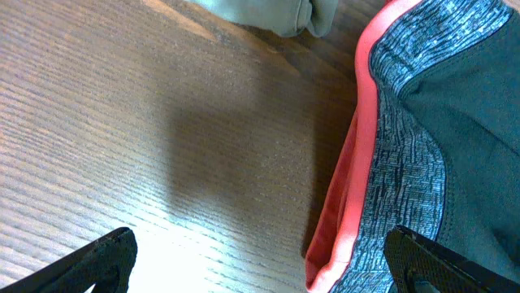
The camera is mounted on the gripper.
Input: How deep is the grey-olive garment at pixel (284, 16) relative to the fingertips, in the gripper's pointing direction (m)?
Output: Roughly 0.099 metres
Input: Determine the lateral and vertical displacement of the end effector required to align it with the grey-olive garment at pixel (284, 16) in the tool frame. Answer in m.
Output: 0.014 metres right / 0.073 metres up
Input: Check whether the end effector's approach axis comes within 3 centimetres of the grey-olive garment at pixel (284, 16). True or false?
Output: False
